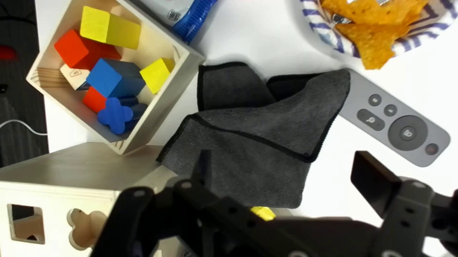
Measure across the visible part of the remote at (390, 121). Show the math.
Physical span ≈ 4.6 cm
Edges: (378, 140), (403, 103)
Apparent span = √((403 - 378)² + (140 - 103)²) = 45 px
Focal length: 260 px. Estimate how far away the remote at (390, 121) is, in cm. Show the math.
Distance = focal length × physical span / apparent span = 260 × 4.6 / 45 = 26.6 cm
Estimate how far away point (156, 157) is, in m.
0.29
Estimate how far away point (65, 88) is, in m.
0.31
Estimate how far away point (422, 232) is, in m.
0.08
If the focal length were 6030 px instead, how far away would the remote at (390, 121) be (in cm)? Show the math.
Distance = focal length × physical span / apparent span = 6030 × 4.6 / 45 = 616.4 cm
